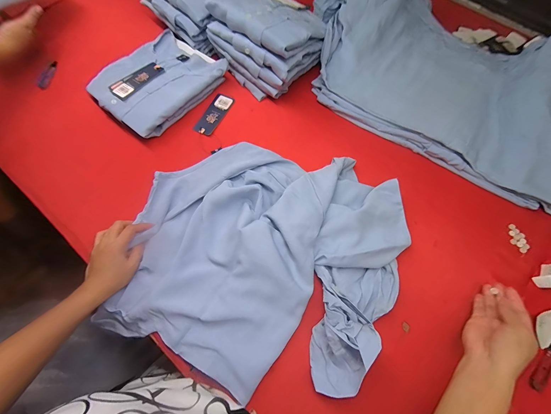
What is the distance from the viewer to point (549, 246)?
481 millimetres

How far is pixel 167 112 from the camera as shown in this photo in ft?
1.749

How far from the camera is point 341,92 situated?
0.575 meters

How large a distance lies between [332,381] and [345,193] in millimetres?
306

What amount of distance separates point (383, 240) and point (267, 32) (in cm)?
44.6

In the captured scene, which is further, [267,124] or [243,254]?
[267,124]

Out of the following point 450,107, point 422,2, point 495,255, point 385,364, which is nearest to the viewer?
point 385,364

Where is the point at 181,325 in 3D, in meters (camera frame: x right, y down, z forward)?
(-0.151, 0.190, 0.404)

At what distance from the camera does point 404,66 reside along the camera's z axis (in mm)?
597

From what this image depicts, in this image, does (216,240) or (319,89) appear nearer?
(216,240)

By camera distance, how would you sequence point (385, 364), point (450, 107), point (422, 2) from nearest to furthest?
1. point (385, 364)
2. point (450, 107)
3. point (422, 2)

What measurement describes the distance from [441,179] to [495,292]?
0.237m

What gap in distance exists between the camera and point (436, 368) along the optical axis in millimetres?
396

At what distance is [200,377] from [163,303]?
12.2 centimetres

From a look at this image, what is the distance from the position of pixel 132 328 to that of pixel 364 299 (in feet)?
1.292

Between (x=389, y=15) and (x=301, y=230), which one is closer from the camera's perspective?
(x=301, y=230)

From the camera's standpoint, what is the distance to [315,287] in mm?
432

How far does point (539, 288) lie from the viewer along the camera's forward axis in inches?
17.54

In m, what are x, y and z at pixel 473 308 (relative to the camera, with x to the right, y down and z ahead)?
(0.327, 0.167, 0.415)

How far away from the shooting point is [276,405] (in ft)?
1.222

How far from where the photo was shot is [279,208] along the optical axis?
44.4cm

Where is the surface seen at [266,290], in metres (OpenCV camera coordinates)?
(-0.015, 0.137, 0.412)

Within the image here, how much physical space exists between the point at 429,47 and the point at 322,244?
580 mm
